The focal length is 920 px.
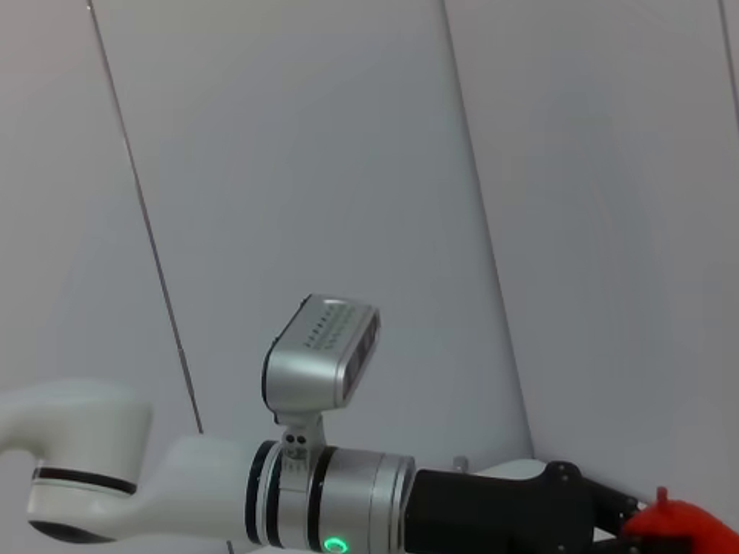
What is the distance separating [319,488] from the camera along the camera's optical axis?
47.9 cm

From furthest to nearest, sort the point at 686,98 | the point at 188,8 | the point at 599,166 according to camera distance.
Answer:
the point at 188,8
the point at 599,166
the point at 686,98

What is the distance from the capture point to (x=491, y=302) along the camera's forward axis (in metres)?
0.994

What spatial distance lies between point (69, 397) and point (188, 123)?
1.364ft

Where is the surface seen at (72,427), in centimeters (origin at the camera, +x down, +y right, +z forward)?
(8.2, -16.1, 50.6)

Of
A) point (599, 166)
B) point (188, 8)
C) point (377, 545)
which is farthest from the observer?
point (188, 8)

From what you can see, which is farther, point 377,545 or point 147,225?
point 147,225

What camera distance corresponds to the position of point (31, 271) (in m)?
0.837

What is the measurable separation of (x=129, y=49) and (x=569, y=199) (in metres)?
0.417

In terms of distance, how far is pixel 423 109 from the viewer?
95.0cm

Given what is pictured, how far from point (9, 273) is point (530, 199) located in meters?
0.477

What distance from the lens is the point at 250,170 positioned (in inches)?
35.28

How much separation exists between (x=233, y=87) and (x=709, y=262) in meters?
0.464

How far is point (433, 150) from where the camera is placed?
37.72 inches

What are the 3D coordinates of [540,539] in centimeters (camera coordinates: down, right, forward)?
(12.9, 8.4, 45.0)

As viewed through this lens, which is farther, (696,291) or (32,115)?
(32,115)

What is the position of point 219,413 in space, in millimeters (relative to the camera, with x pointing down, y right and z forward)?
(134, -146, 904)

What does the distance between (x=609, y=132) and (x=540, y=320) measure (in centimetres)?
24.1

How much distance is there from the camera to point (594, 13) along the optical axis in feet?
2.366

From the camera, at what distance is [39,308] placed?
84.1cm

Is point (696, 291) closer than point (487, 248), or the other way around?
point (696, 291)

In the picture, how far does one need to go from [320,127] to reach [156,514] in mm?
506

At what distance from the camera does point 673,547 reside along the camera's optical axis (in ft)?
1.457
